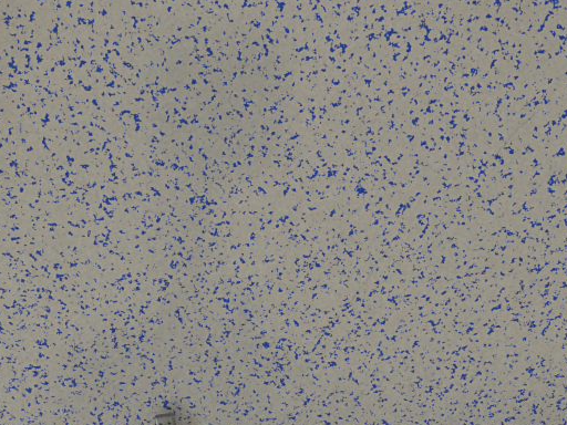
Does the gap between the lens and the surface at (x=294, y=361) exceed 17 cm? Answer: yep
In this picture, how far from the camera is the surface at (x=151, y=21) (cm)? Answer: It's about 17.3 cm away.
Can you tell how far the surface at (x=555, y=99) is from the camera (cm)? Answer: Approximately 18.9 cm.
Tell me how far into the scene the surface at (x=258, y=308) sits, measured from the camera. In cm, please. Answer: About 21.2 cm.
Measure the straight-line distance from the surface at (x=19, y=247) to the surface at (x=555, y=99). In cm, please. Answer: Just about 20.0 cm.
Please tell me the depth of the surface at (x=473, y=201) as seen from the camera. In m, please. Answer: 0.201 m from the camera.
